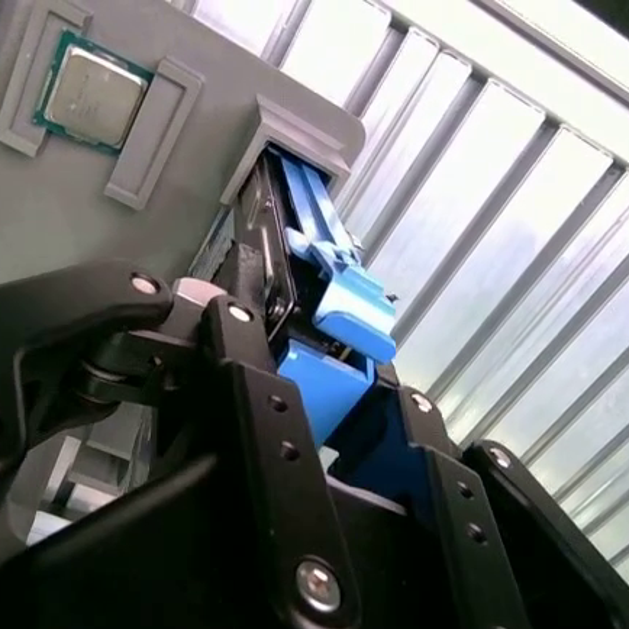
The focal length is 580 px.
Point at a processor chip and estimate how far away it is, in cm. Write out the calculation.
Position in the image: (93, 93)
Endpoints: (48, 77), (138, 109)
Span in pixels = √((138 − 48)² + (109 − 77)²) = 96 px
Physical span ≈ 3.5 cm
Distance from the camera = focal length × physical span / span in pixels = 580 × 3.5 / 96 = 21.1 cm
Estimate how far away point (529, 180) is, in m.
0.26
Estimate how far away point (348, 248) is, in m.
0.15
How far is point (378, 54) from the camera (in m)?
0.23
